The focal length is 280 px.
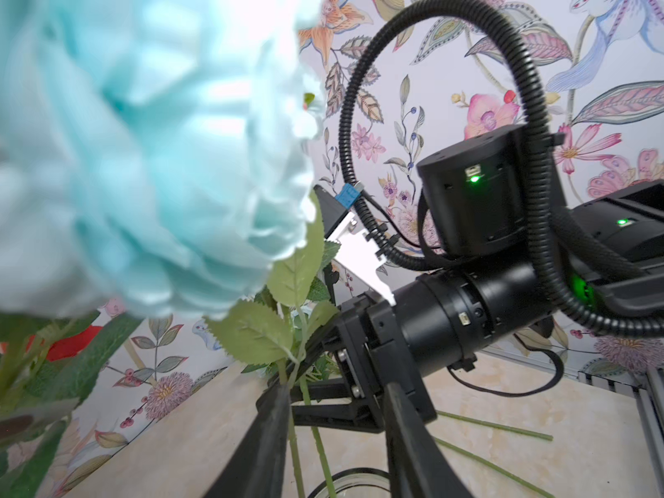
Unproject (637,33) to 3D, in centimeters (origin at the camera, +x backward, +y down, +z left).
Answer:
(-37.1, -27.9, -42.5)

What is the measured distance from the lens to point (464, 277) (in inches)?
6.87

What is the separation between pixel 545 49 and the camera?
1.414 ft

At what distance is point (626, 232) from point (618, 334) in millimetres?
51

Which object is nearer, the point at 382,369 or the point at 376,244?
the point at 382,369

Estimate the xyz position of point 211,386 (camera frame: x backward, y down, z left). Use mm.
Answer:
(-613, 277, 259)

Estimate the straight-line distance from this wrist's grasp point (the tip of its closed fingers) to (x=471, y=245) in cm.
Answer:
11.2

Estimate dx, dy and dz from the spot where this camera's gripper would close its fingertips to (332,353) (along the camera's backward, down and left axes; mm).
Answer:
(-73, 10, 2)

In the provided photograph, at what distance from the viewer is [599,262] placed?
0.139m

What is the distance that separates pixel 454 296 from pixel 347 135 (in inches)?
5.27

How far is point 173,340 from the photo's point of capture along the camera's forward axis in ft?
1.883

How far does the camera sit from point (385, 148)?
64.9 centimetres

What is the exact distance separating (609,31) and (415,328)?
53.2cm

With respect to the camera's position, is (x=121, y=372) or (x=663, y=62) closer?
(x=663, y=62)

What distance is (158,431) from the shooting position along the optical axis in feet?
1.749

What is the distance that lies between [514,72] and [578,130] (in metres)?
0.452

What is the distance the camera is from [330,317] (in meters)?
0.182

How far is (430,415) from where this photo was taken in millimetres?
145

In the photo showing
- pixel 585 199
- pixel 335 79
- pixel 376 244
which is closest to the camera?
pixel 376 244

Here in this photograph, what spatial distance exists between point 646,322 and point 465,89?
0.505 m

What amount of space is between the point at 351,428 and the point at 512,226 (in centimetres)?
13.9

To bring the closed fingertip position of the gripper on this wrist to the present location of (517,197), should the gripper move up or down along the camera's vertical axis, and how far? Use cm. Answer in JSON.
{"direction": "up", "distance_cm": 7.5}

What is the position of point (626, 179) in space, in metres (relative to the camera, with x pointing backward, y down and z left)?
(-0.427, -0.103, -0.465)

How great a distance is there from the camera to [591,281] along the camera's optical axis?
14.7 centimetres

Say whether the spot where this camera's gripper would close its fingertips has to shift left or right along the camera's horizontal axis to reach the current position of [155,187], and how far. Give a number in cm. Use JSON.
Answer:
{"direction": "left", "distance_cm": 3.1}

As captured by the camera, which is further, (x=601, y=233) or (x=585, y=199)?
(x=585, y=199)

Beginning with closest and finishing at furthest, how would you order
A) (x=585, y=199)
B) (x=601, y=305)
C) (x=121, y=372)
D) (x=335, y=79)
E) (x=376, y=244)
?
1. (x=601, y=305)
2. (x=376, y=244)
3. (x=585, y=199)
4. (x=121, y=372)
5. (x=335, y=79)
